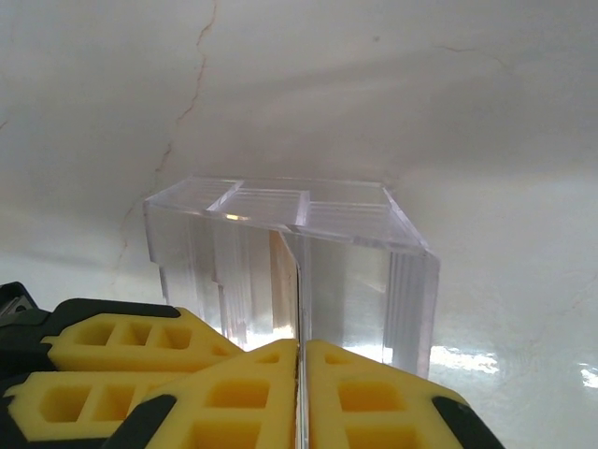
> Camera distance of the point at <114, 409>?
I'd estimate 3.7 in.
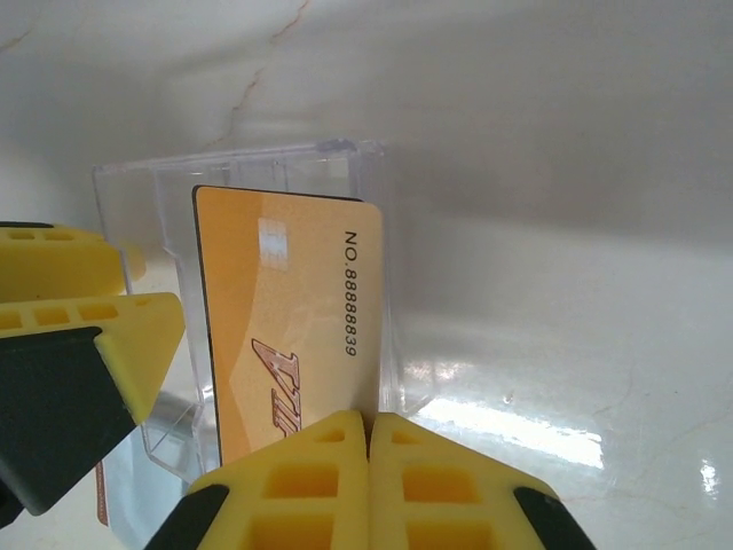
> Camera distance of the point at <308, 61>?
I'd estimate 5.8 in.
